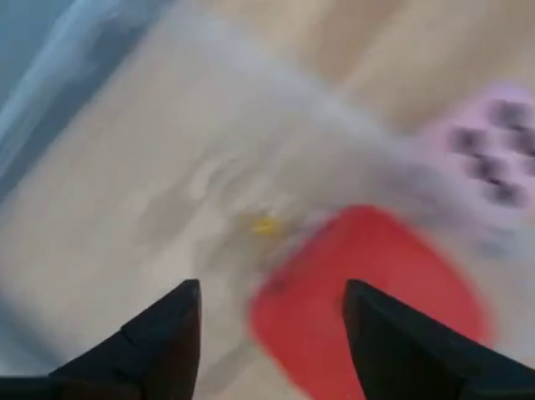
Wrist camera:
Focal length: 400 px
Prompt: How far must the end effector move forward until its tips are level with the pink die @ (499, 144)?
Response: approximately 8.8 in

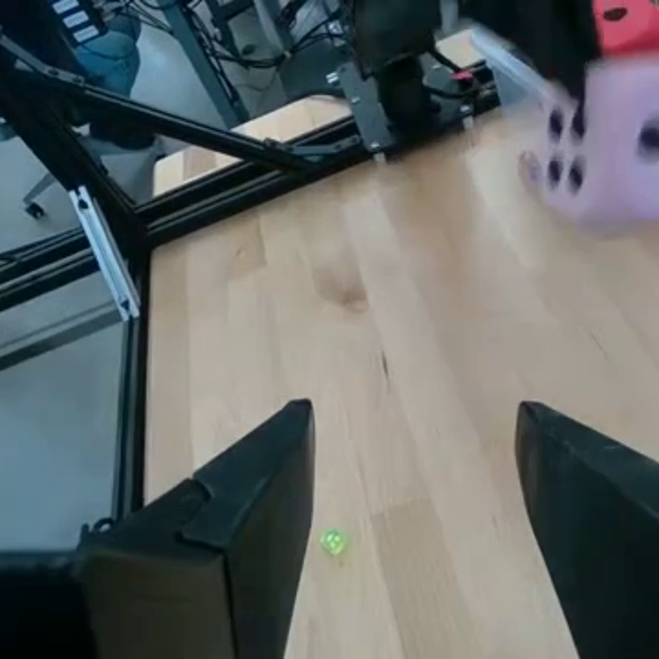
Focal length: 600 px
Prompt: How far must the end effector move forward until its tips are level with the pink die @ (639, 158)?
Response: approximately 9.5 in

